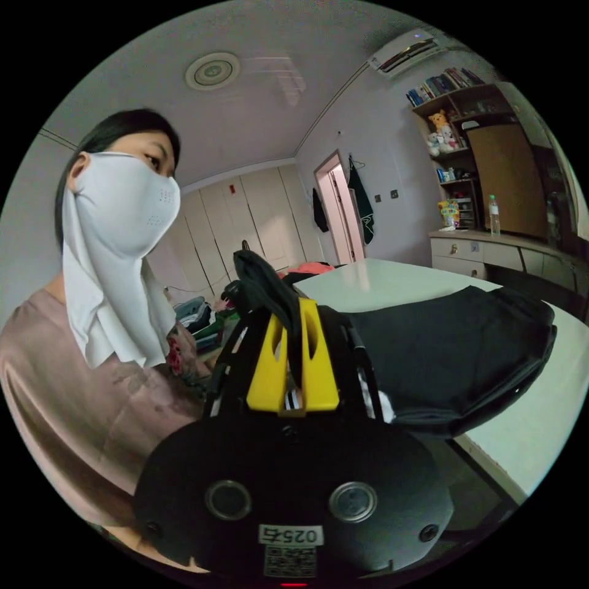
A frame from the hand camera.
How far is the surface at 194,326 from the surface at 296,145, in feet? Return JSON. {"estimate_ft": 13.7}
Which of the two, the surface at 194,326 or the surface at 361,194, is further from the camera? Return JSON. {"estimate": "surface at 361,194"}
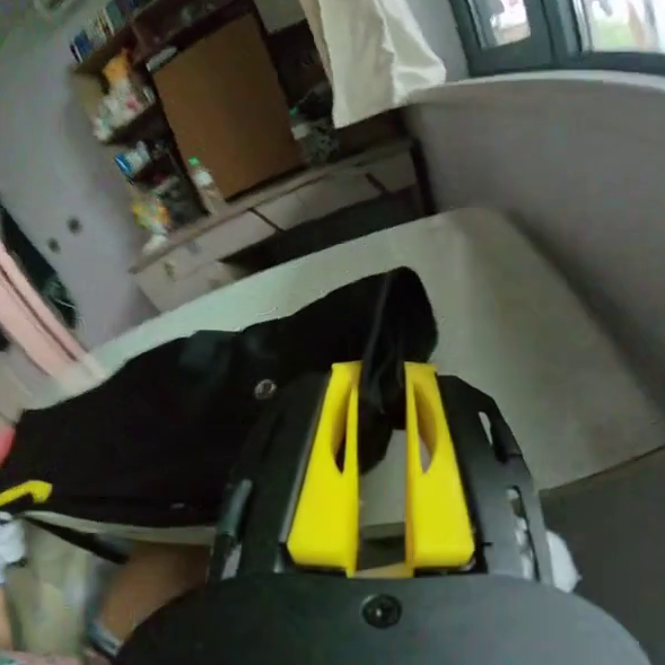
How far is the surface at 566,339 from the surface at 369,146, in feet? Return JSON. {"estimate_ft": 4.3}
Which of the two, the surface at 602,480 or the surface at 566,339, is further from the camera? Return JSON. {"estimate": "surface at 566,339"}
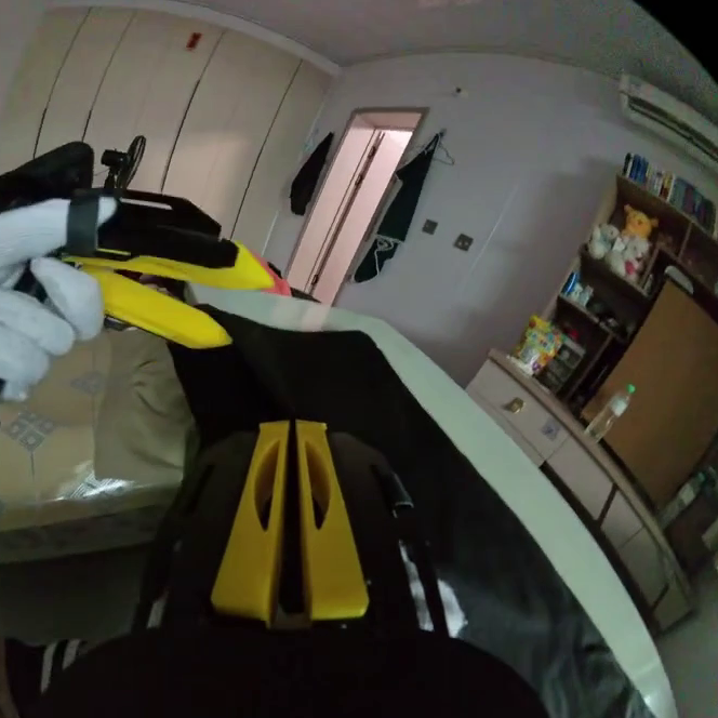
How far is the surface at 459,345 from the surface at 264,185, in feet? Return JSON. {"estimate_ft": 9.7}
Which of the two, the surface at 345,202 or the surface at 459,345, is further from the camera? Return JSON. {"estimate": "surface at 345,202"}
